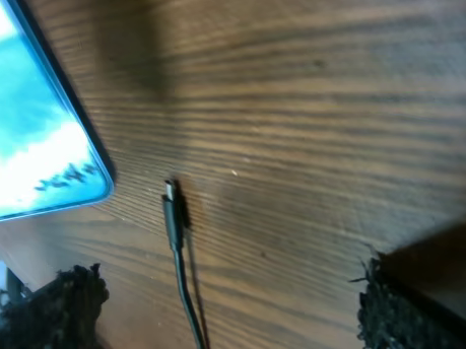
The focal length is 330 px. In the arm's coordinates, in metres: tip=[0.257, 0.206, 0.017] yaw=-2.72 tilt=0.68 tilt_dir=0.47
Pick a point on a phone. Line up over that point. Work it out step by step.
Phone: pixel (12, 161)
Where the gripper would land: (289, 235)
Error right in the image ≈ -0.072 m
Error up in the image ≈ 0.027 m
Image right, in the arm's axes = (cos(yaw), sin(yaw)) = (cos(-2.72), sin(-2.72)) = (-0.912, -0.409)
Image up, in the arm's axes = (-sin(yaw), cos(yaw)) = (0.409, -0.912)
Move = error right × image right + error up × image up = -0.072 × (-0.912, -0.409) + 0.027 × (0.409, -0.912) = (0.077, 0.005) m
New position = tip + move = (0.257, 0.206) + (0.077, 0.005) = (0.334, 0.211) m
Distance to move = √(0.077² + 0.005²) = 0.077 m
Lined up already (within 0.02 m)? 0.077 ≥ 0.02, so no
